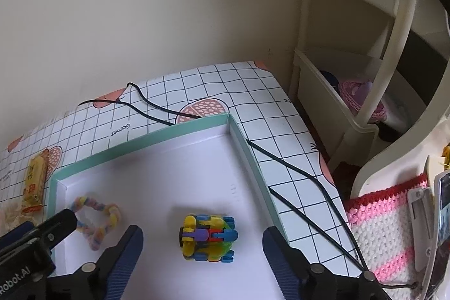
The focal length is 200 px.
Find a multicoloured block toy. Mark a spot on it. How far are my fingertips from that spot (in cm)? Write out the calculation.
Where the fingertips would meet: pixel (201, 228), depth ≈ 12.9 cm
Multicoloured block toy: pixel (207, 237), depth ≈ 13.3 cm
Forward = object depth - fingertip depth = 13.3 - 12.9 = 0.4 cm
Right of the fingertips ≈ 0.4 cm
Down from the fingertips ≈ 0.8 cm
Straight-line distance = √(forward² + right² + down²) = √(0.4² + 0.4² + 0.8²) = 1.0 cm
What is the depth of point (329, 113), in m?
0.260
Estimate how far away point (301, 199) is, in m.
0.175
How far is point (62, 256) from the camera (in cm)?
17.0
